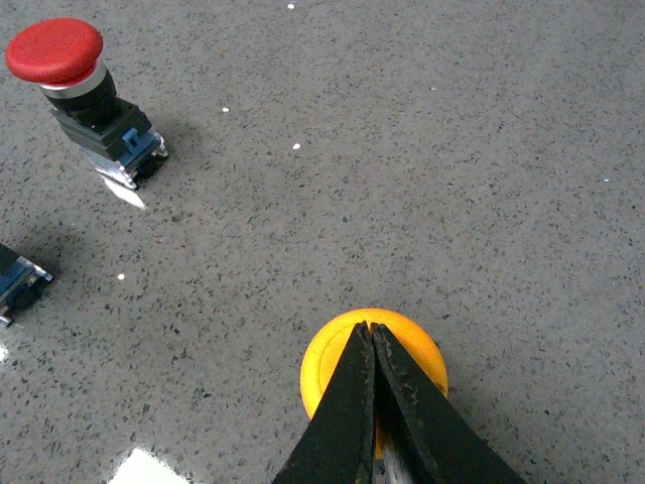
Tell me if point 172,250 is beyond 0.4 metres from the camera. No.
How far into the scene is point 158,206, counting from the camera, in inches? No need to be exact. 8 inches.
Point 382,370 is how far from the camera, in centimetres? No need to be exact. 8 centimetres.
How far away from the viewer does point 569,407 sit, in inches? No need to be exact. 7 inches.
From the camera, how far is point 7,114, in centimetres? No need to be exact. 25 centimetres.
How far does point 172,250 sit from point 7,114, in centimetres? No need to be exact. 15 centimetres.
